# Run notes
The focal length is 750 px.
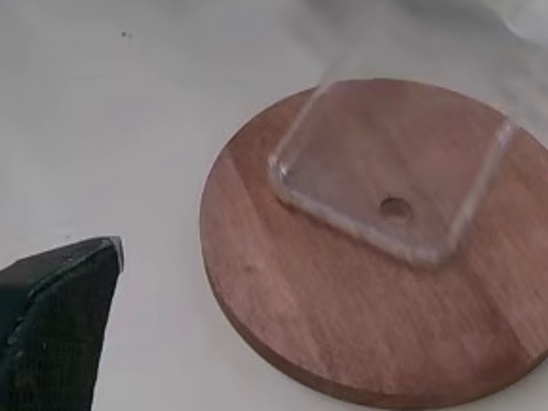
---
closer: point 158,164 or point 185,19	point 158,164
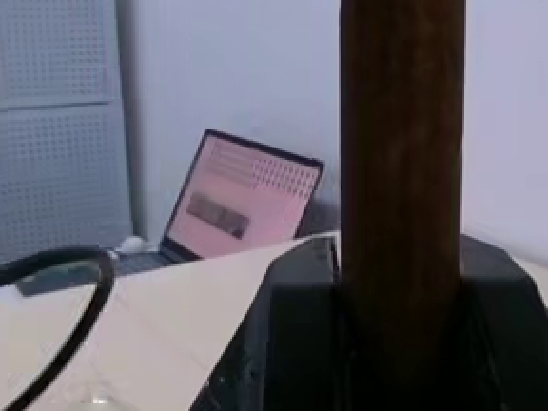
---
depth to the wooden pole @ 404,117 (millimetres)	70
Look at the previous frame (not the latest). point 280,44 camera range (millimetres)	348
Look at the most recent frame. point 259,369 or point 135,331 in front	point 259,369
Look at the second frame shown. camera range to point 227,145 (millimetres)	1269
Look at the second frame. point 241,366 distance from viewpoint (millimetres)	69
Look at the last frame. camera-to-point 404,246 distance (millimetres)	72
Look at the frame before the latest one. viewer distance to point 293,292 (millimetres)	257
